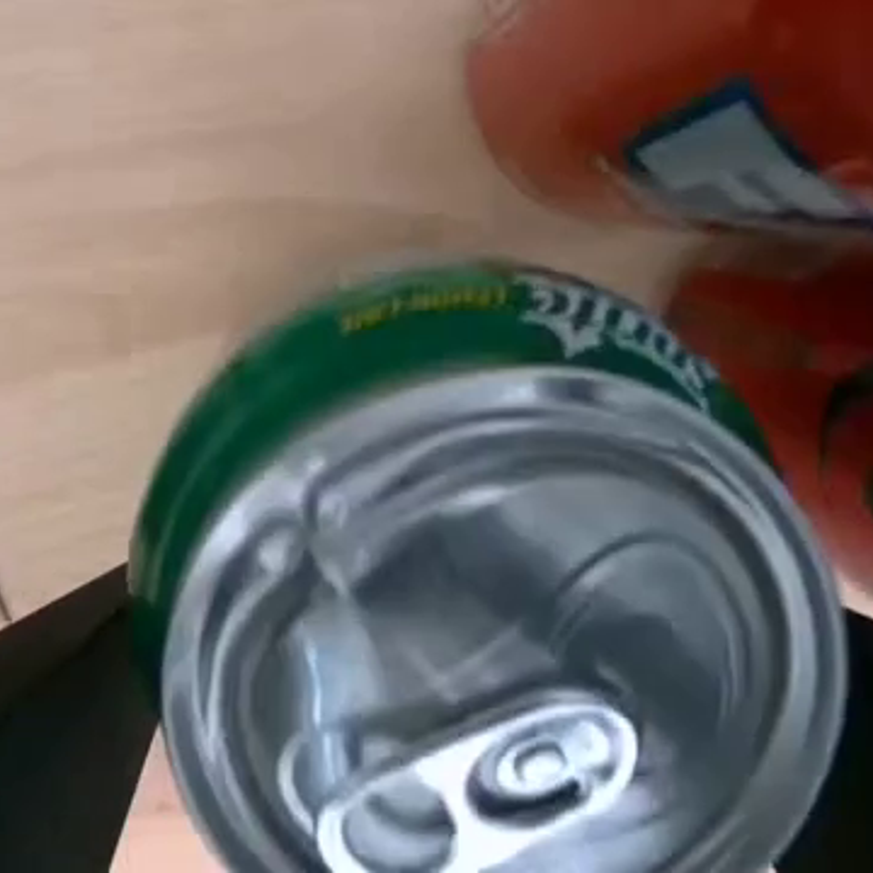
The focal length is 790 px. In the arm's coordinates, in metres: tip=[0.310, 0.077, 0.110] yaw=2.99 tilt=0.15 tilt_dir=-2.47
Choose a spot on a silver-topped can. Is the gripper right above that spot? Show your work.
Silver-topped can: at (483, 583)
Going straight down, the gripper lands at: (432, 574)
Gap right in the image ≈ -0.005 m (measured parallel to the ground, though from here the point appears right of the landing spot)
Gap up in the image ≈ 0.017 m
Image right, in the arm's axes = (cos(yaw), sin(yaw)) = (cos(2.99), sin(2.99)) = (-0.989, 0.151)
Image up, in the arm's axes = (-sin(yaw), cos(yaw)) = (-0.151, -0.989)
Move = gap right × image right + gap up × image up = -0.005 × (-0.989, 0.151) + 0.017 × (-0.151, -0.989) = (0.002, -0.018) m
Target = tip + move = (0.310, 0.077) + (0.002, -0.018) = (0.312, 0.059) m
Length of the move = √(0.002² + (-0.018)²) = 0.018 m
Lined up (within 0.02 m)? 0.018 < 0.02, so yes
